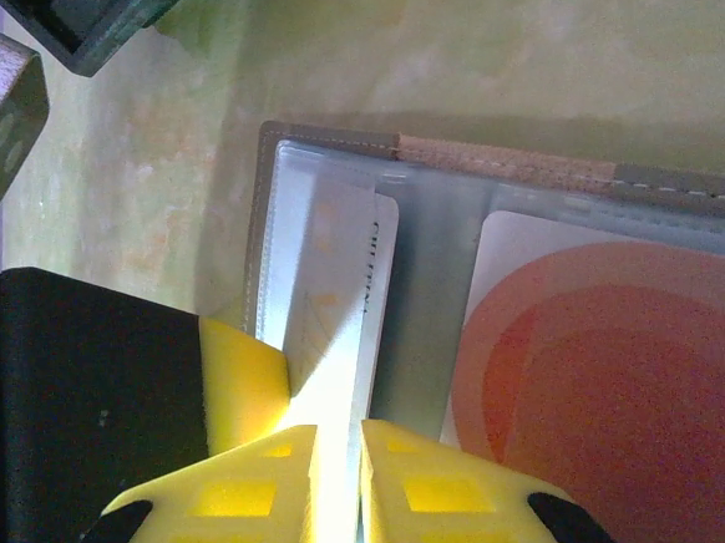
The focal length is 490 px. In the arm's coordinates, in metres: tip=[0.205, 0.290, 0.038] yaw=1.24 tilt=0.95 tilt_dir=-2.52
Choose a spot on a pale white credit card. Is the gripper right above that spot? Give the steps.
Pale white credit card: at (326, 293)
Spot straight below the gripper: (417, 421)
Offset right in the image ≈ -0.024 m
Offset up in the image ≈ 0.029 m
Image right, in the arm's axes = (cos(yaw), sin(yaw)) = (cos(1.24), sin(1.24)) = (0.325, 0.946)
Image up, in the arm's axes = (-sin(yaw), cos(yaw)) = (-0.946, 0.325)
Move = offset right · image right + offset up · image up = -0.024 · (0.325, 0.946) + 0.029 · (-0.946, 0.325) = (-0.035, -0.013) m
Goal = tip + move = (0.205, 0.290) + (-0.035, -0.013) = (0.170, 0.277) m
Length of the move = √((-0.035)² + (-0.013)²) = 0.037 m
Lined up (within 0.02 m)? 0.037 ≥ 0.02, so no
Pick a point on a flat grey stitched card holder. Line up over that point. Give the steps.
Flat grey stitched card holder: at (426, 268)
Spot straight below the gripper: (417, 421)
Offset right in the image ≈ 0.005 m
Offset up in the image ≈ 0.035 m
Image right, in the arm's axes = (cos(yaw), sin(yaw)) = (cos(1.24), sin(1.24)) = (0.325, 0.946)
Image up, in the arm's axes = (-sin(yaw), cos(yaw)) = (-0.946, 0.325)
Move = offset right · image right + offset up · image up = 0.005 · (0.325, 0.946) + 0.035 · (-0.946, 0.325) = (-0.031, 0.016) m
Goal = tip + move = (0.205, 0.290) + (-0.031, 0.016) = (0.174, 0.306) m
Length of the move = √((-0.031)² + 0.016²) = 0.035 m
Already lined up (within 0.02 m)? 0.035 ≥ 0.02, so no
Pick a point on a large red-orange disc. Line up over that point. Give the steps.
Large red-orange disc: at (601, 380)
Spot straight below the gripper: (417, 421)
Offset right in the image ≈ 0.039 m
Offset up in the image ≈ 0.015 m
Image right, in the arm's axes = (cos(yaw), sin(yaw)) = (cos(1.24), sin(1.24)) = (0.325, 0.946)
Image up, in the arm's axes = (-sin(yaw), cos(yaw)) = (-0.946, 0.325)
Move = offset right · image right + offset up · image up = 0.039 · (0.325, 0.946) + 0.015 · (-0.946, 0.325) = (-0.002, 0.042) m
Goal = tip + move = (0.205, 0.290) + (-0.002, 0.042) = (0.203, 0.332) m
Length of the move = √((-0.002)² + 0.042²) = 0.042 m
Already lined up (within 0.02 m)? 0.042 ≥ 0.02, so no
